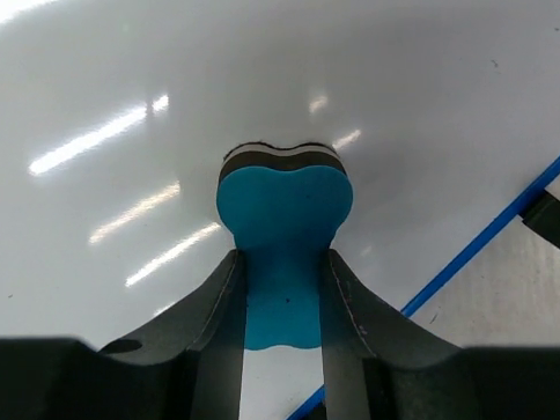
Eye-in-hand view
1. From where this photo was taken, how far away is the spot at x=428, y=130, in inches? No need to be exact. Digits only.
6
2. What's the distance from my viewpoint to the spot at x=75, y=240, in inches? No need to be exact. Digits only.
7
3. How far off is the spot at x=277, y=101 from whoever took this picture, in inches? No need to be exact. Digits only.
6
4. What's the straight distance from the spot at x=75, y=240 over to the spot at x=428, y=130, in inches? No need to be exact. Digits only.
5
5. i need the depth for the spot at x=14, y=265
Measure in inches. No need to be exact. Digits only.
7
